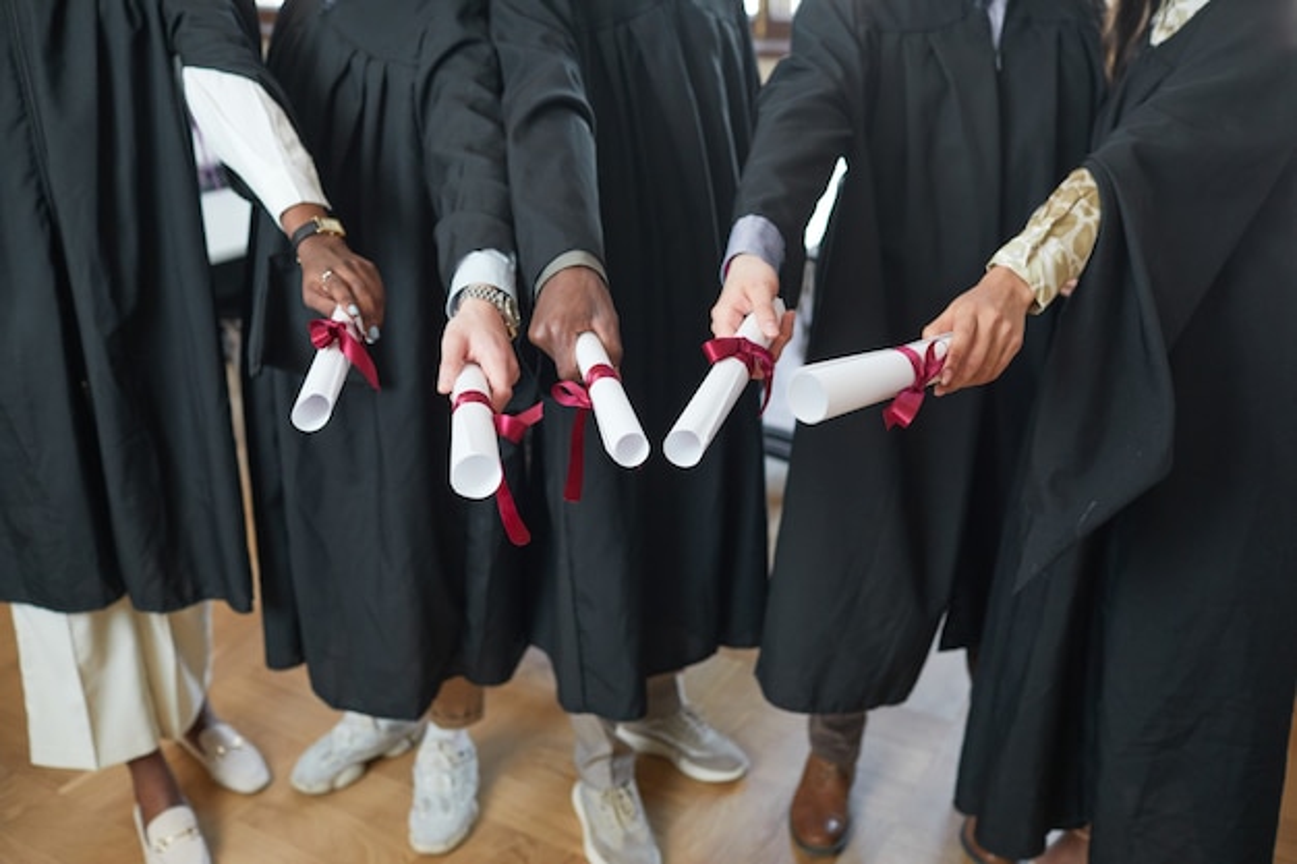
[request] Report the depth value at the cream lace sleeve at <1055, 239>.
[reply] Around 2.10 meters
[request] Quick check: width of the rolled diploma at <852, 382>?
[reply] Around 0.06 meters
[request] Quick question, how long is the red ribbon bow at <512, 436>?
[reply] Around 0.19 meters
[request] Can you tell how far the white blouse sleeve at <253, 137> is from the camera?
[reply] Around 2.30 meters
[request] quick check: the white trousers at <110, 680> or the red ribbon bow at <512, 436> closer to cam?
[reply] The red ribbon bow
[request] Hey, how wide's the white trousers at <110, 680>?
[reply] Around 0.32 meters
[request] Depth to the rolled diploma at <852, 382>, please.
[reply] Around 1.87 meters
